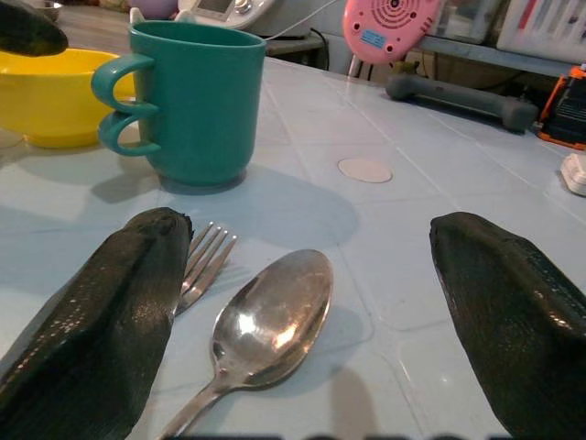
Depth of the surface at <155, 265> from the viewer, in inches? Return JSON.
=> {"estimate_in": 2.9}
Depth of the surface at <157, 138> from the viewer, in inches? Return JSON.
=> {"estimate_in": 8.5}
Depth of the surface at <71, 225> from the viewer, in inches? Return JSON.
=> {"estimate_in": 7.5}
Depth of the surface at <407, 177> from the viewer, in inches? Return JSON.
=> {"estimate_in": 12.0}
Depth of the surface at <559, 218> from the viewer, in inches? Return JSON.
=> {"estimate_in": 11.1}
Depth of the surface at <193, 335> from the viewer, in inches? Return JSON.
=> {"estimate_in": 5.6}
